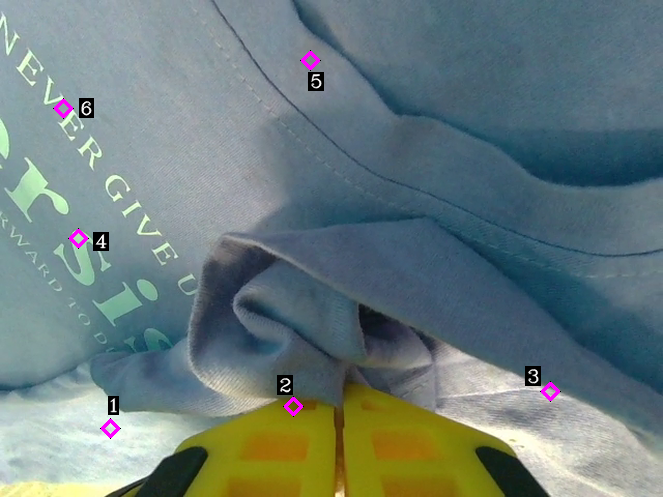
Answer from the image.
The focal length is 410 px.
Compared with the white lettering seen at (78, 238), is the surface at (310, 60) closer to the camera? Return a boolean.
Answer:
true
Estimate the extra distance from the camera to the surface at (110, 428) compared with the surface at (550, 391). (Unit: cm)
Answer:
~14.2 cm
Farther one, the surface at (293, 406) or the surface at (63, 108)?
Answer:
the surface at (63, 108)
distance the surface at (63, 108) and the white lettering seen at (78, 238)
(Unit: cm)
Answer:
~5.6 cm
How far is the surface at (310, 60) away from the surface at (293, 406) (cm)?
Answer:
~7.5 cm
